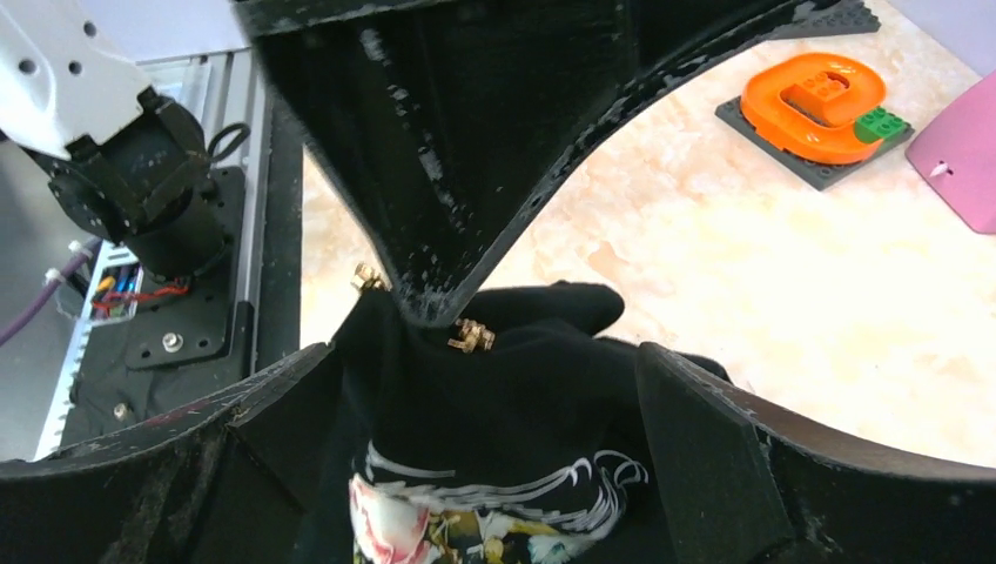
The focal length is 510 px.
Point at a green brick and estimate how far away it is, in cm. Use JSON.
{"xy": [880, 123], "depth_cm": 44.5}
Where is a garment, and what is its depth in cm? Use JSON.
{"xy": [499, 455], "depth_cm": 15.8}
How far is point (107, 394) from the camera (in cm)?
34.7
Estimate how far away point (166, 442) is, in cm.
7.7
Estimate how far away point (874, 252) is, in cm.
40.5
